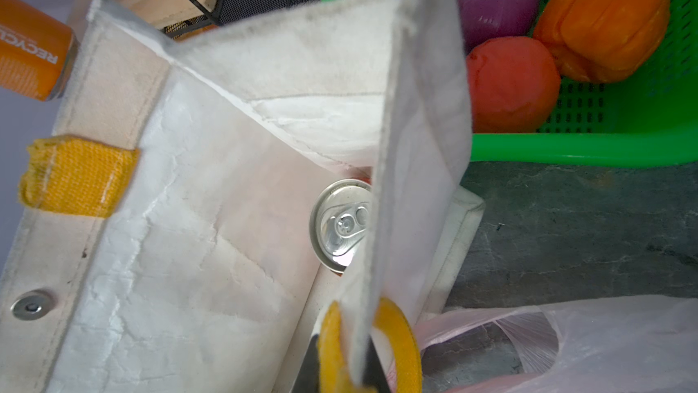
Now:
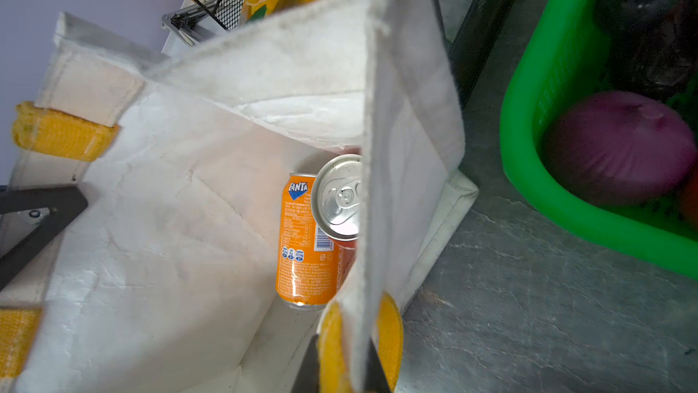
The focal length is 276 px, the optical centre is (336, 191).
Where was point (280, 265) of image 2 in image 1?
hidden
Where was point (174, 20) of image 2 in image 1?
hidden
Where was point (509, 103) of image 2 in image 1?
hidden
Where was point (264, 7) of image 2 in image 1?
hidden
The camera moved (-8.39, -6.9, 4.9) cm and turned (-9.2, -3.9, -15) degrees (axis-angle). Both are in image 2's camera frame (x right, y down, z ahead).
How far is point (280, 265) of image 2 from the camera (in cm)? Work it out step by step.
In image 1: hidden, so can't triangulate
Depth ~ 26.1 cm
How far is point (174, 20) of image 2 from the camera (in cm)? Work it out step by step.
In image 1: hidden, so can't triangulate
Depth ~ 50.0 cm
